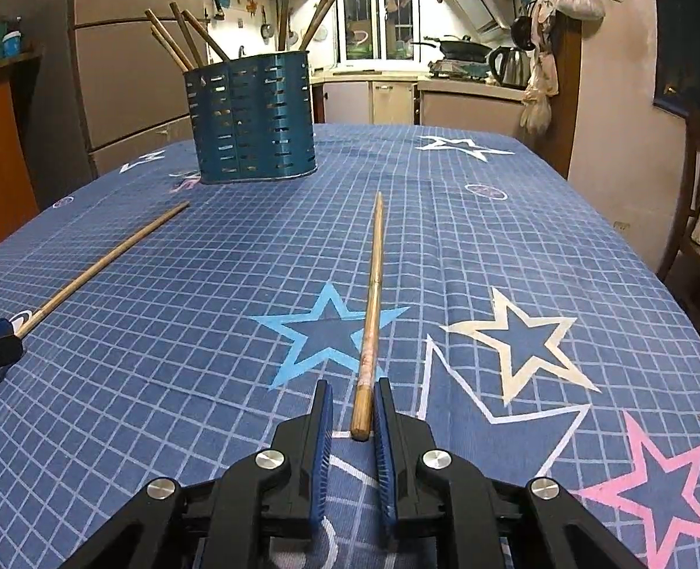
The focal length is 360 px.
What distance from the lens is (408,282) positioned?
195 millimetres

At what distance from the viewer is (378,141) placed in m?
0.505

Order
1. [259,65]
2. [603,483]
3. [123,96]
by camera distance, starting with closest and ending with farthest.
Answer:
[603,483] → [259,65] → [123,96]

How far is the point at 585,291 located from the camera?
0.592 ft

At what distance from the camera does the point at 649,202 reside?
3.528 feet

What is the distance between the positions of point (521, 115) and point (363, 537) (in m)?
1.590

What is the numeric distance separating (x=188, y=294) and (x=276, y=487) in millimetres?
154

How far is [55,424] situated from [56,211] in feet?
1.527

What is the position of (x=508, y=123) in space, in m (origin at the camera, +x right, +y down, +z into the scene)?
(0.666, -0.686, 1.305)

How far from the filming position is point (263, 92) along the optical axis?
319 millimetres

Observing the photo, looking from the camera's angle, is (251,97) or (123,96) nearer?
(251,97)

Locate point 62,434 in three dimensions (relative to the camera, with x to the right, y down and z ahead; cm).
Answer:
(-12.8, 6.5, 11.0)

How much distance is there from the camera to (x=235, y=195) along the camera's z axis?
0.338m

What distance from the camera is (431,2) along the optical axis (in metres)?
2.428

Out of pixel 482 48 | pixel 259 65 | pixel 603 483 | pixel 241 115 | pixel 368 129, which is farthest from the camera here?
pixel 482 48

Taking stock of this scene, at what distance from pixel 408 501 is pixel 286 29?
11.711ft

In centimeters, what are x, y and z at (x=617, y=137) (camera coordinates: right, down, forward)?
(99.2, -55.8, 98.1)

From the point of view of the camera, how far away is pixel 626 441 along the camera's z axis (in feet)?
0.324

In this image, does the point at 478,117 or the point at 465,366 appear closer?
the point at 465,366

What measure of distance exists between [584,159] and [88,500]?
1477 mm

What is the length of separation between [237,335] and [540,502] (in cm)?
14.4

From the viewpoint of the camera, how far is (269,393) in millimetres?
135

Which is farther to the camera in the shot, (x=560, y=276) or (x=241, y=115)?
(x=241, y=115)
